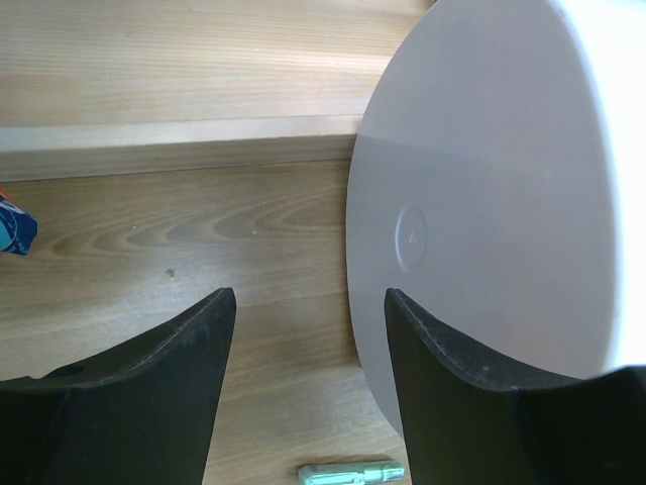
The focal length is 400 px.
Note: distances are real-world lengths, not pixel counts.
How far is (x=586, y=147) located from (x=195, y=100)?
294 millimetres

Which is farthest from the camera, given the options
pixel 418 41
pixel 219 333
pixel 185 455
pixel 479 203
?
pixel 418 41

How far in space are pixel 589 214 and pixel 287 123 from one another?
0.732ft

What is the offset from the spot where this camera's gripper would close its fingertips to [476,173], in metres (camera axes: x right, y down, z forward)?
(0.066, -0.048, 0.007)

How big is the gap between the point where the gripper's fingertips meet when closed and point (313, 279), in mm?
181

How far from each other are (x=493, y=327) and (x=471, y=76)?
99 millimetres

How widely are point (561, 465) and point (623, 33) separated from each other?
0.431 feet

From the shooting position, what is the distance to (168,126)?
26.6 cm

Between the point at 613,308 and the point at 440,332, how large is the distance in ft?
0.158

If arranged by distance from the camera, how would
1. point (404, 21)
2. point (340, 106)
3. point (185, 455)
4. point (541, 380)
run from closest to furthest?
point (541, 380)
point (185, 455)
point (340, 106)
point (404, 21)

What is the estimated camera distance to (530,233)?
129 millimetres

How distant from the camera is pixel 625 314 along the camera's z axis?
10.3 centimetres

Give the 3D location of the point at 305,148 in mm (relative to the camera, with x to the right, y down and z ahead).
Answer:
(-16, -79, 314)

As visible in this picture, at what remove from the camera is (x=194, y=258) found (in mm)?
307

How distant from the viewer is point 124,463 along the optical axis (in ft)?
0.233

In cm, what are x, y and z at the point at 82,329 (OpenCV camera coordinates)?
(-17.3, 5.9, 27.8)

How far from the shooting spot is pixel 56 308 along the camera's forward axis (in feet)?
0.905

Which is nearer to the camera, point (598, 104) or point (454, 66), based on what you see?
point (598, 104)

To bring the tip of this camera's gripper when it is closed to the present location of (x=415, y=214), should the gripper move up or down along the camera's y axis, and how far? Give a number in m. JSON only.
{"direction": "up", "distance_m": 0.036}

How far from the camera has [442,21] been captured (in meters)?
0.177

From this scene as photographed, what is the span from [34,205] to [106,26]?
0.501ft

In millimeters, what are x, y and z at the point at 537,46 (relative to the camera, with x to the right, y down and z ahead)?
(68, -64, 125)

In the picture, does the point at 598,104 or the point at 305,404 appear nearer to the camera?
the point at 598,104

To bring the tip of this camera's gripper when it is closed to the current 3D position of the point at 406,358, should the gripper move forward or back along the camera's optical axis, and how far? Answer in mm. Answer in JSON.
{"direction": "back", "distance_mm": 37}

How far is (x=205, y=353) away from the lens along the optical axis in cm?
11.4

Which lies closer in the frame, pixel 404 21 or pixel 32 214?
pixel 32 214

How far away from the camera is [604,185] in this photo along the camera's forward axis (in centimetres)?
10.6
